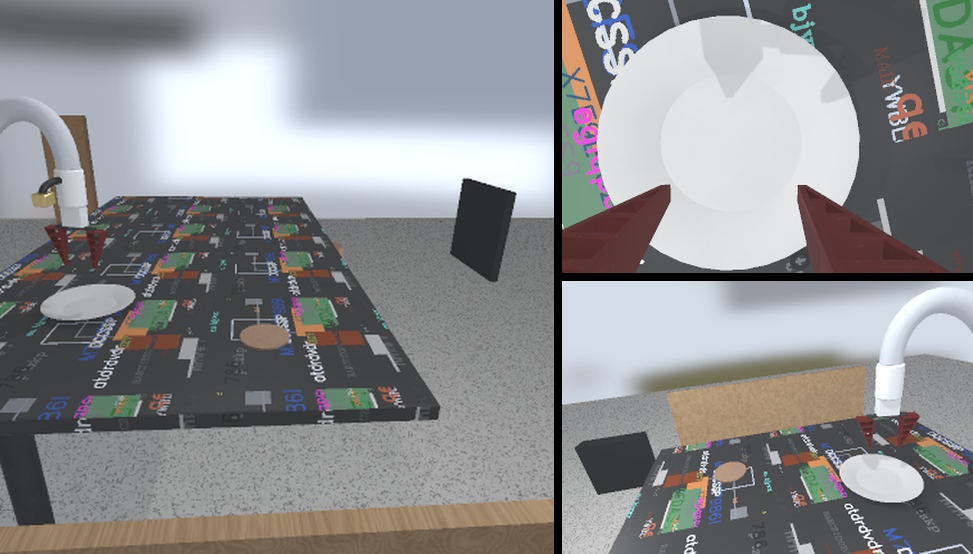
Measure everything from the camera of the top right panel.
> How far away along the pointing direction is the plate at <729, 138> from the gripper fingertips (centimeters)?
approx. 9.4 centimeters
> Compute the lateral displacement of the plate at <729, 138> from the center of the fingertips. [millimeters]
left: 12 millimeters
